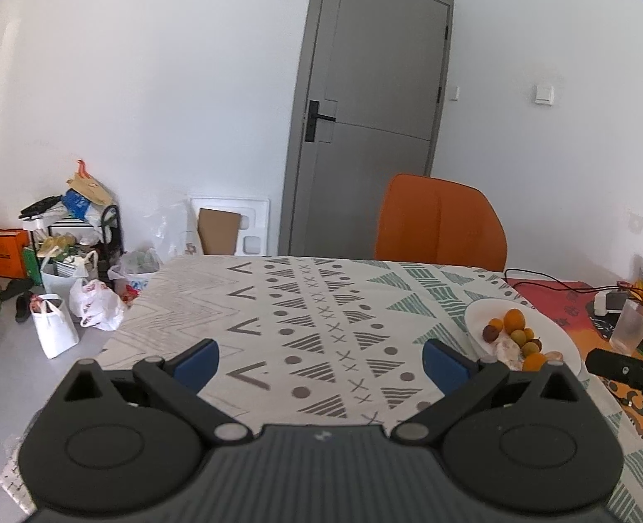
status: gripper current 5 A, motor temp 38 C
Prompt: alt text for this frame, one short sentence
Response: A black gripper faces a patterned table with a plate of fruit, with a grey door behind.

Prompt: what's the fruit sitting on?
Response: a white plate

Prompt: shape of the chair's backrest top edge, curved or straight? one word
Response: Curved

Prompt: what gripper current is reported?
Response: 5 A

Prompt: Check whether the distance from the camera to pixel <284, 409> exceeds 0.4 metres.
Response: No

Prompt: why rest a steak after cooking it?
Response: so it keeps its juices

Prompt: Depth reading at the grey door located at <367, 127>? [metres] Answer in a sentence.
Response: The distance between the camera and the grey door located at <367, 127> comes out to 1.62 metres.

